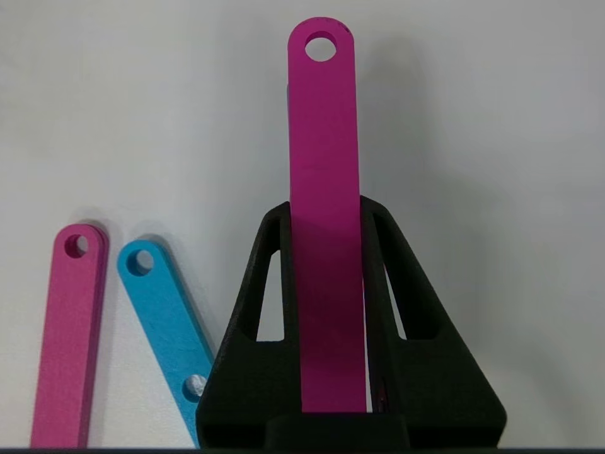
### Range to the pink bar seen at (324, 127)? Use a full sentence.
From the lens, the pink bar seen at (324, 127) is about 11.8 centimetres away.

### Length of the straight line joining pixel (329, 229) and pixel (333, 29)? Use a full sentence.
From pixel (329, 229) to pixel (333, 29) it is 5.7 centimetres.

### what depth is pixel (93, 151) at
Use a full sentence.
Pixel (93, 151) is at a depth of 16.1 centimetres.

### does the camera sit more than 20 centimetres from pixel (588, 313)
(yes/no)
no

### How far is pixel (333, 29) from where the picture was taken? Use a full sentence.
In camera coordinates, pixel (333, 29) has a depth of 11.8 centimetres.

### What's the distance from my viewpoint to pixel (350, 193)? Use a full sentence.
The z-distance from the camera to pixel (350, 193) is 11.7 centimetres.

